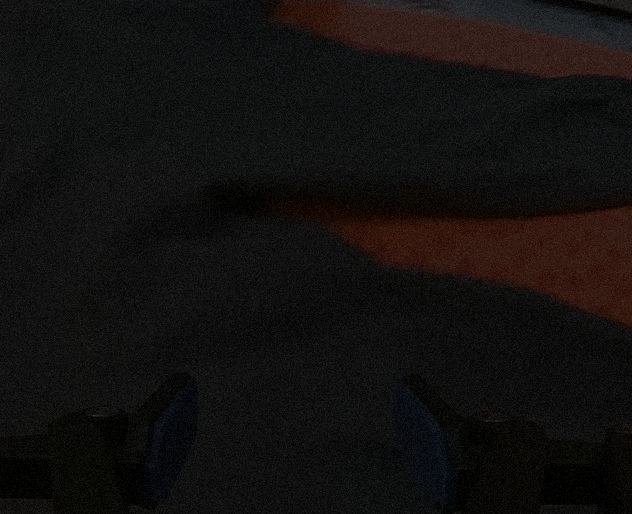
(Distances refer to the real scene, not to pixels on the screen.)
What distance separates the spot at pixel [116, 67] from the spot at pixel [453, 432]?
Straight-line distance, the spot at pixel [116, 67] to the spot at pixel [453, 432]: 35.8 centimetres.

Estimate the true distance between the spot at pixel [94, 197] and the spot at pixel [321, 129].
The Euclidean distance from the spot at pixel [94, 197] to the spot at pixel [321, 129] measures 14.5 centimetres.

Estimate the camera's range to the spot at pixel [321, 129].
The spot at pixel [321, 129] lies at roughly 38.9 centimetres from the camera.

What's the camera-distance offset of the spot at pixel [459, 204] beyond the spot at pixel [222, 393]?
Depth-wise, the spot at pixel [459, 204] exceeds the spot at pixel [222, 393] by 10.1 centimetres.

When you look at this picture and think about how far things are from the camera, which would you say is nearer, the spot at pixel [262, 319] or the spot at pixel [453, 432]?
When the spot at pixel [262, 319] and the spot at pixel [453, 432] are compared by distance to the camera, the closer is the spot at pixel [453, 432].

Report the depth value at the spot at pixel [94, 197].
The distance between the lens and the spot at pixel [94, 197] is 32.7 centimetres.

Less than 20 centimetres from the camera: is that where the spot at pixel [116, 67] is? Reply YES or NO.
NO

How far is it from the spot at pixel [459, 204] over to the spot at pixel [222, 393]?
In the real scene, the spot at pixel [459, 204] and the spot at pixel [222, 393] are separated by 18.0 centimetres, point to point.

